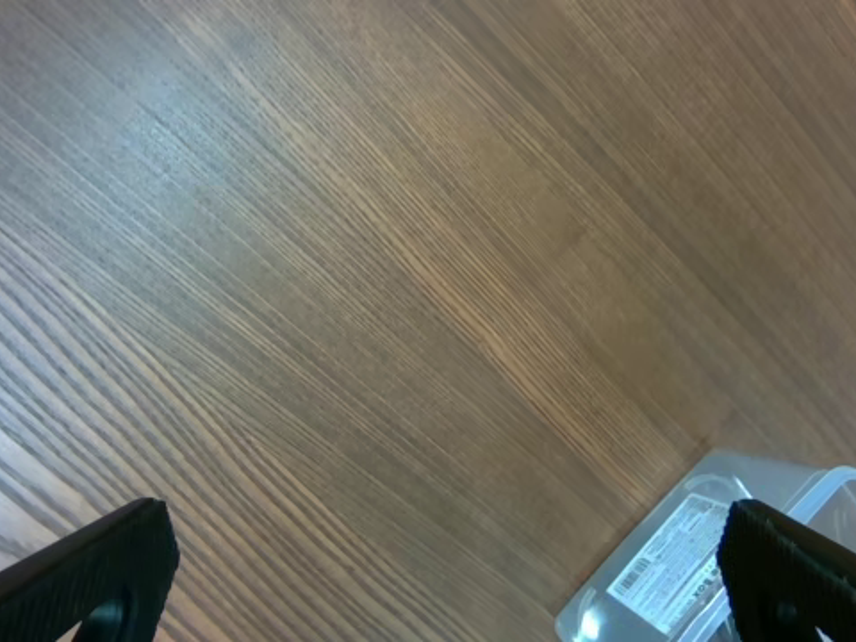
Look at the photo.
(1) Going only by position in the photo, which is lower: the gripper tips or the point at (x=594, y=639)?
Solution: the point at (x=594, y=639)
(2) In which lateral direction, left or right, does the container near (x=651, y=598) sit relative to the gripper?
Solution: right
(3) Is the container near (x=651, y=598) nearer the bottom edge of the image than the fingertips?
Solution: yes
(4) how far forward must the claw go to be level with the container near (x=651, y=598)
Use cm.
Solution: about 14.1cm
